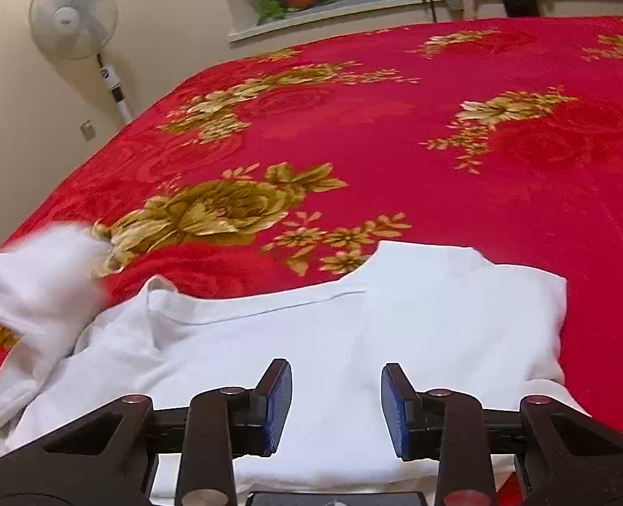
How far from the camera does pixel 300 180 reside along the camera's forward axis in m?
0.571

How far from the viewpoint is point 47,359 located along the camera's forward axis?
0.345 metres

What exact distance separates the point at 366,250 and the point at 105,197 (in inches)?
21.03

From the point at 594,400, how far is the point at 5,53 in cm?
217.2

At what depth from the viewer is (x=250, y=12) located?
2.004 m

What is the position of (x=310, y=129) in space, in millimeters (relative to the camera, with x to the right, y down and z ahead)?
(-3, -203, 717)

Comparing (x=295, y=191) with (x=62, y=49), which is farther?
(x=62, y=49)

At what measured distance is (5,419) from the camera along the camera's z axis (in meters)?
0.280

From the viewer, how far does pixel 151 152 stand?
863 mm

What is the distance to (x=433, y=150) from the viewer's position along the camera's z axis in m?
0.558

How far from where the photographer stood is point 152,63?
193.6cm

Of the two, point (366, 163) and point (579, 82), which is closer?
point (366, 163)

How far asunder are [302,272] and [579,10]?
187.0 cm

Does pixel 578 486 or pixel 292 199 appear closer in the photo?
pixel 578 486

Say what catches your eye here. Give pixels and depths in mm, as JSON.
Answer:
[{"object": "red bed", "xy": [551, 153], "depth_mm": 492}]

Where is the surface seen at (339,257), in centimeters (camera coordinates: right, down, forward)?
(2.6, 0.4, 41.7)

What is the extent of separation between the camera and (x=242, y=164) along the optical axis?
0.667m

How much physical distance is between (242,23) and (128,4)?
0.574 metres
